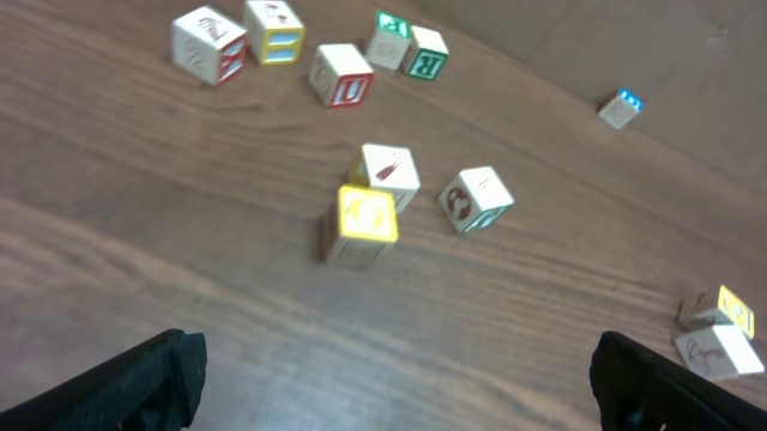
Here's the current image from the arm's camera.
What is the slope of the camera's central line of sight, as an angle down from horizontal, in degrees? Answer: 48°
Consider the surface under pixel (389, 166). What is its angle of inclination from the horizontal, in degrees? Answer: 0°
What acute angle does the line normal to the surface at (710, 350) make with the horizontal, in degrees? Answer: 0°
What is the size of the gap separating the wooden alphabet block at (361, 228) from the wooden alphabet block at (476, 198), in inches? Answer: 2.3 inches
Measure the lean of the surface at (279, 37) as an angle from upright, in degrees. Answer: 2°
